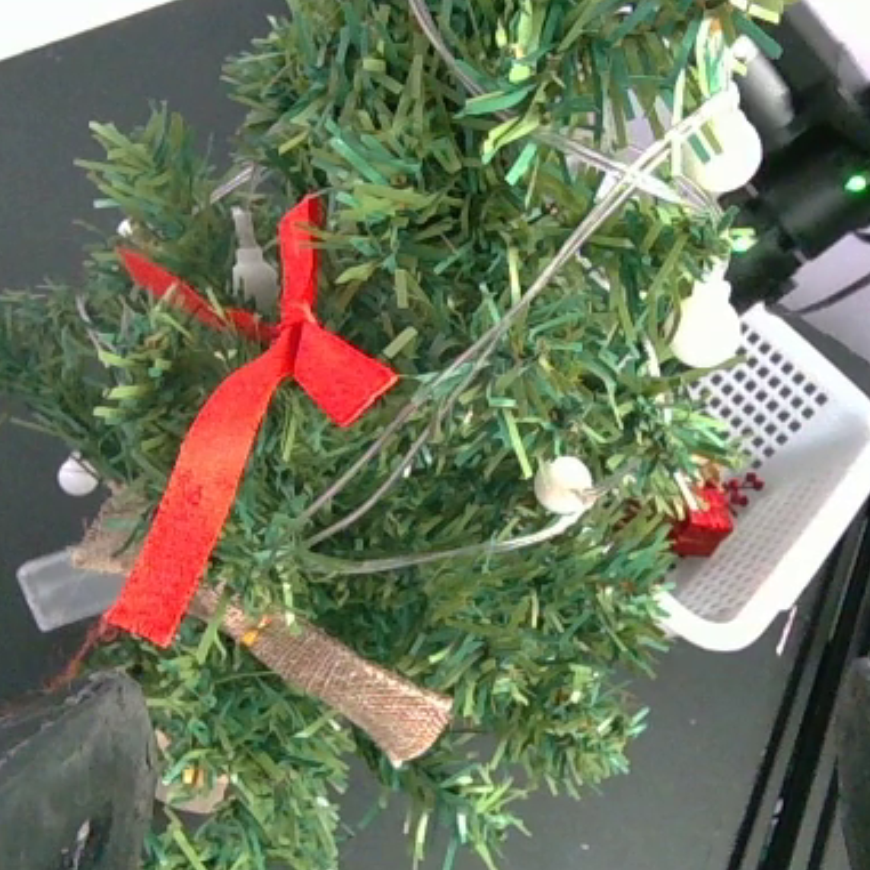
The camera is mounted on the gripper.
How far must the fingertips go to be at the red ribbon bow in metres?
0.084
